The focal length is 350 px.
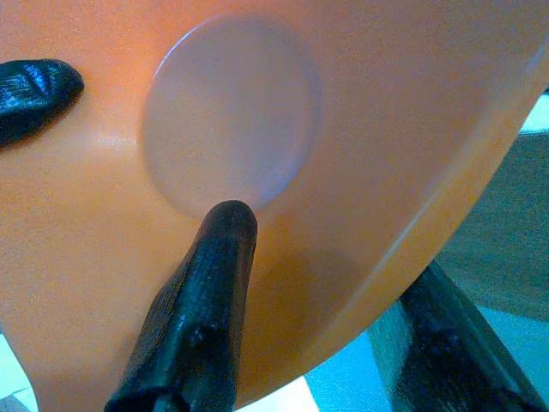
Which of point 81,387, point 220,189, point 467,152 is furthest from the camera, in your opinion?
point 220,189

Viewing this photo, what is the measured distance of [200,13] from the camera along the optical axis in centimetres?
14.9

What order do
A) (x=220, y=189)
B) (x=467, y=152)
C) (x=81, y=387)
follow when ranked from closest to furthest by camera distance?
(x=467, y=152) < (x=81, y=387) < (x=220, y=189)

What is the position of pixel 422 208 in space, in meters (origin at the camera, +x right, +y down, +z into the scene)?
(0.027, 0.001, 0.063)

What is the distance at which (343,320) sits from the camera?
0.222 ft

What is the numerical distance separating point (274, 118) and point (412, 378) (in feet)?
0.310

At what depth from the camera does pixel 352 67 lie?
0.107m

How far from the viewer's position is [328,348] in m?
0.069

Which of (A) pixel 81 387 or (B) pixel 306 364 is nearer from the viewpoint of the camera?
(B) pixel 306 364

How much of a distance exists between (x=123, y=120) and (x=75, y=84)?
2.3 centimetres

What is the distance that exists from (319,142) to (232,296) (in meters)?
0.068

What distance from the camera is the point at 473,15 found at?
0.220 ft

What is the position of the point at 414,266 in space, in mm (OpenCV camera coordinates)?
(26, 12, 64)

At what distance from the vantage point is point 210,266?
0.066 meters

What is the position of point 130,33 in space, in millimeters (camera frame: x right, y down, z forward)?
(-62, -74, 154)

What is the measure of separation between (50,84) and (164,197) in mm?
65

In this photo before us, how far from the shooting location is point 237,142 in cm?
13.6

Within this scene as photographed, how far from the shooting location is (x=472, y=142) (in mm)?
61

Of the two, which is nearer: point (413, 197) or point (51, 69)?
point (413, 197)

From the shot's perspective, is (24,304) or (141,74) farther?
(141,74)

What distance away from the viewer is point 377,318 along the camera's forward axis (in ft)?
0.230

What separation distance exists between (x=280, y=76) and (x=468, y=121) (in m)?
0.082
